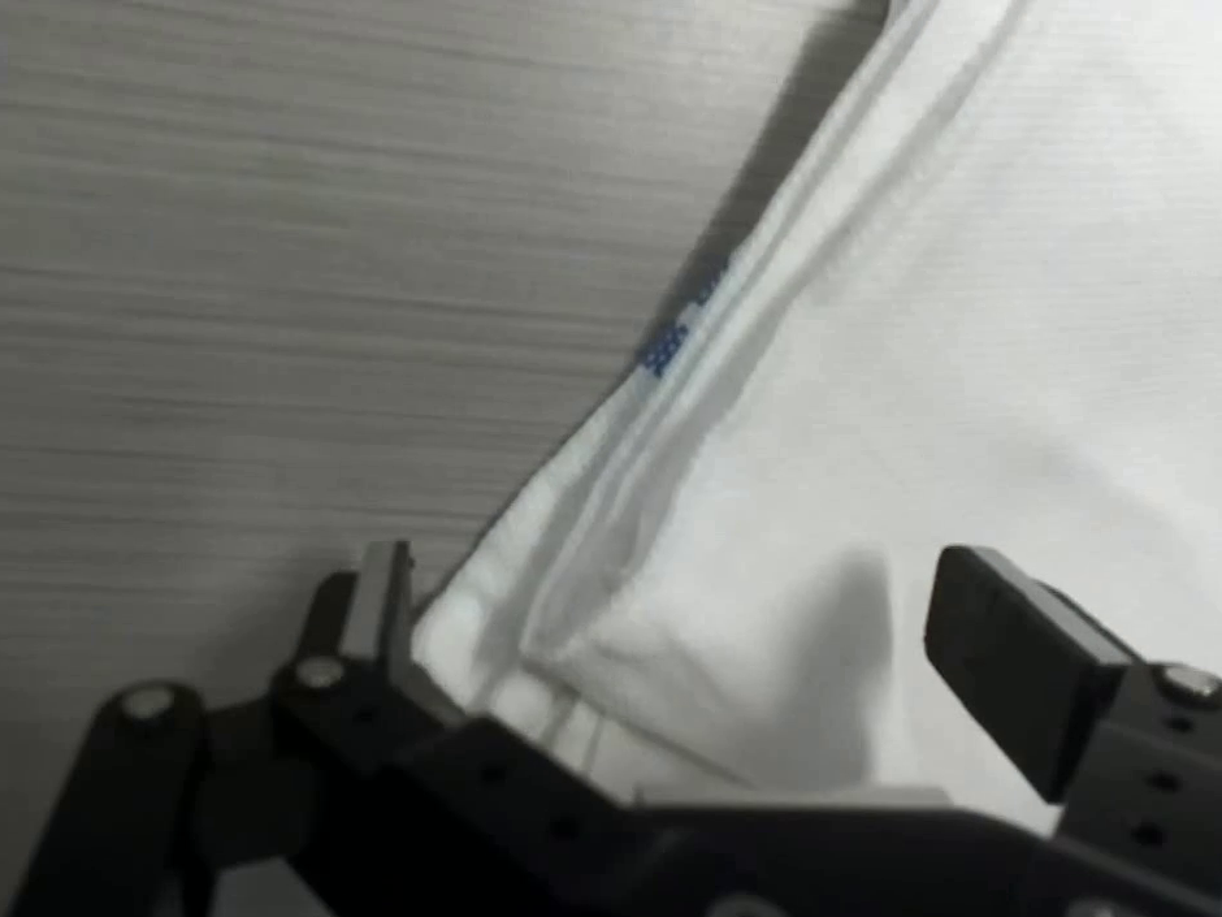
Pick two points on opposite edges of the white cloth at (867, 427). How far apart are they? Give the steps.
Physical size ≈ 12.6 cm
Endpoints: (867, 61), (867, 781)
Apparent size = 781 − 61 = 720 px
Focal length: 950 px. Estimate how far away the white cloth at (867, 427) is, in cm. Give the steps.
Distance from the camera = focal length × physical size ÷ apparent size = 950 × 12.6 ÷ 720 = 16.6 cm
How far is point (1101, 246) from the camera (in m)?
0.164
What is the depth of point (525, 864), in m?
0.080
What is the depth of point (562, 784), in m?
0.090
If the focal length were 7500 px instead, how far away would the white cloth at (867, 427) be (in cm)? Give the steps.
Distance from the camera = focal length × physical size ÷ apparent size = 7500 × 12.6 ÷ 720 = 131.2 cm
